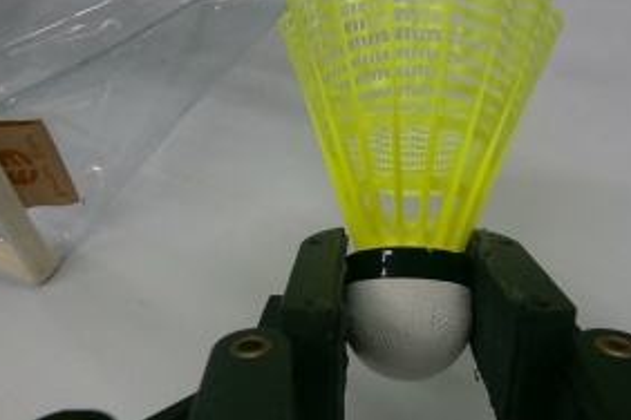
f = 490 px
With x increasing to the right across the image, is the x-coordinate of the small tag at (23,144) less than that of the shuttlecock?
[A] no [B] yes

[B]

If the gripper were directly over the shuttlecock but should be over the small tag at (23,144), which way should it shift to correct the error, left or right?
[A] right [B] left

[B]

